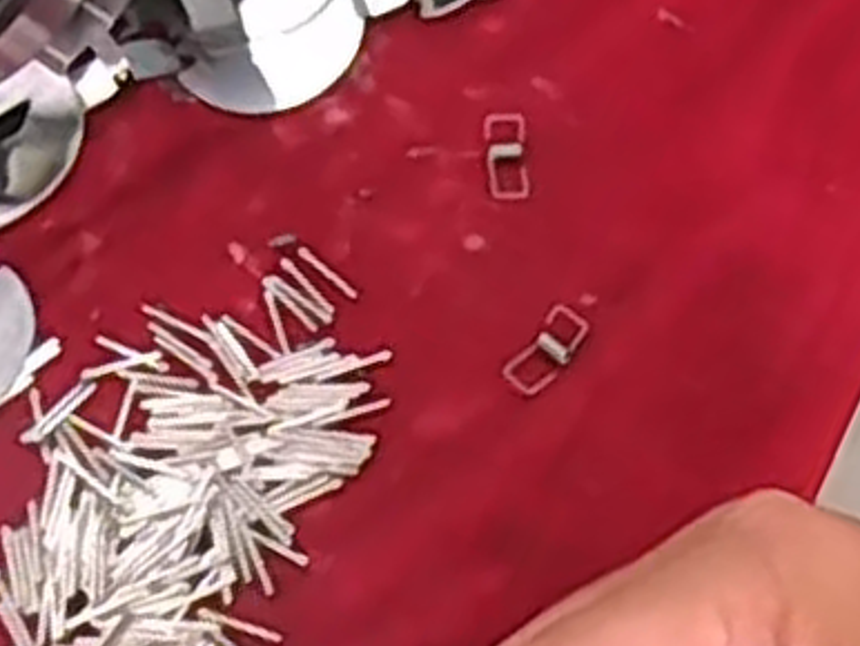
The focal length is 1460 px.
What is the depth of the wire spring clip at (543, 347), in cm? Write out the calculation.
Endpoints: (580, 311), (514, 392)
Real size ~ 2.6 cm
Size in pixels = sqrt((580 - 514)**2 + (392 - 311)**2) = 104 px
Depth = focal length * real size / size in pixels = 1460 * 2.6 / 104 = 36.5 cm
